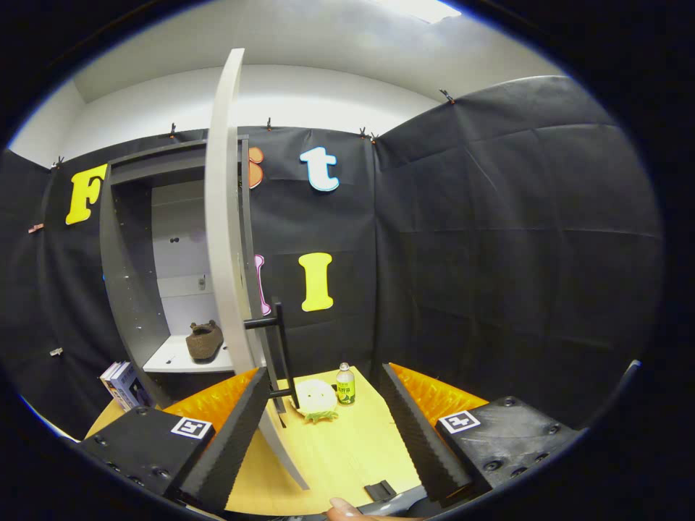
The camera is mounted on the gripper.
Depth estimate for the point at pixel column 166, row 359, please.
0.452 m
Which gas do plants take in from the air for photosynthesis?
Carbon dioxide
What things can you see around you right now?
I can see an open cabinet with a brown object inside, a green can, a round white item, some books, colourful letters on black curtains, and a wooden table.
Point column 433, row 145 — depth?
0.830 m
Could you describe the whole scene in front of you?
A tall cabinet with its door swung open stands at a light wooden table, with a dark brown object resting inside it. Black cloth hangs around the area, decorated with large colourful letters, and a green can and a round white item sit on the table. My two gripper fingers reach in from the bottom of the view.
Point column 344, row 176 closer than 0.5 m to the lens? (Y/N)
N
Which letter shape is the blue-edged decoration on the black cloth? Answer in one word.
T
